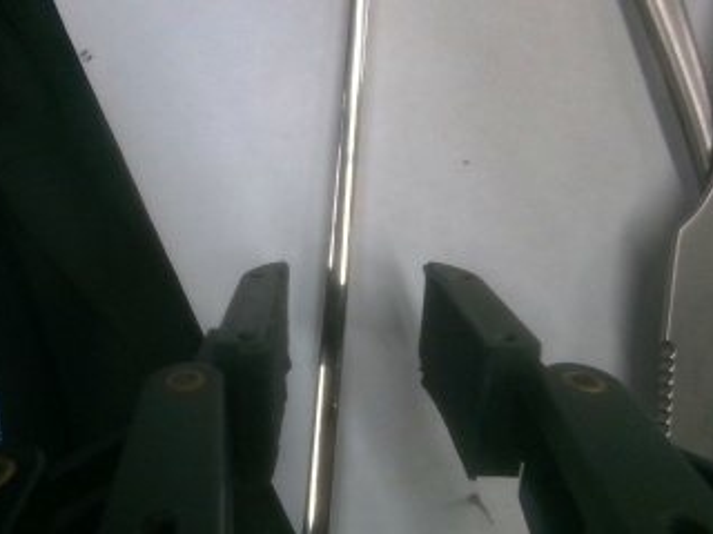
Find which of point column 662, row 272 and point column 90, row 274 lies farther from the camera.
Of point column 662, row 272 and point column 90, row 274, the more remote from the camera is point column 90, row 274.

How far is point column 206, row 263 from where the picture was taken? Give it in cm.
From the lens, point column 206, row 263 is about 11.8cm away.

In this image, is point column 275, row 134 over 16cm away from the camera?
No.

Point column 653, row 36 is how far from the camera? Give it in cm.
The distance between the lens and point column 653, row 36 is 12.3cm.

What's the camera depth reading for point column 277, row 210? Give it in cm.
From the lens, point column 277, row 210 is about 11.9cm away.

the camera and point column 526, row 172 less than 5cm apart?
No.

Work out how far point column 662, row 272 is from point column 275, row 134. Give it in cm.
The segment joining point column 662, row 272 and point column 275, row 134 has a length of 10.2cm.

